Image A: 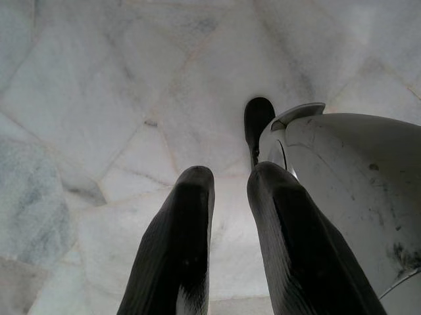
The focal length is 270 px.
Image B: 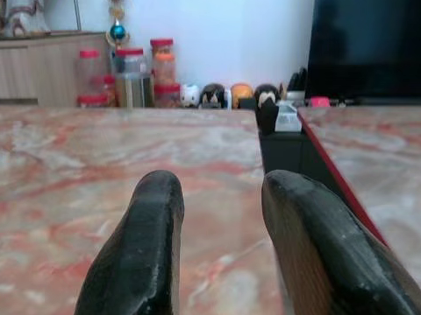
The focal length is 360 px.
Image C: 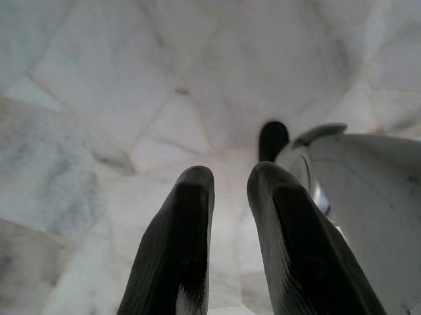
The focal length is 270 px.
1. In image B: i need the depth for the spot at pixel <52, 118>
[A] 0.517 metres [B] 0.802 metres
B
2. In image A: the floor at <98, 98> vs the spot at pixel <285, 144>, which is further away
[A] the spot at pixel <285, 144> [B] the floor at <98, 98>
B
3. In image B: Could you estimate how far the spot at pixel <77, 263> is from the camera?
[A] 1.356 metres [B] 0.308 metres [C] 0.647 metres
B
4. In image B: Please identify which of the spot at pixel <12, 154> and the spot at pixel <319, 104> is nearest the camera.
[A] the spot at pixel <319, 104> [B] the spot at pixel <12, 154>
B
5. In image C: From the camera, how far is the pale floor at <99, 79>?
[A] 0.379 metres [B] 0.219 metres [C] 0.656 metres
C
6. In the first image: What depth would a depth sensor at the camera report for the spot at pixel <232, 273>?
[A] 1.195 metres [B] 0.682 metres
B
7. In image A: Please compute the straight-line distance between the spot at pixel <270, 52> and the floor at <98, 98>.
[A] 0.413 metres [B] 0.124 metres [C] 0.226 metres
A
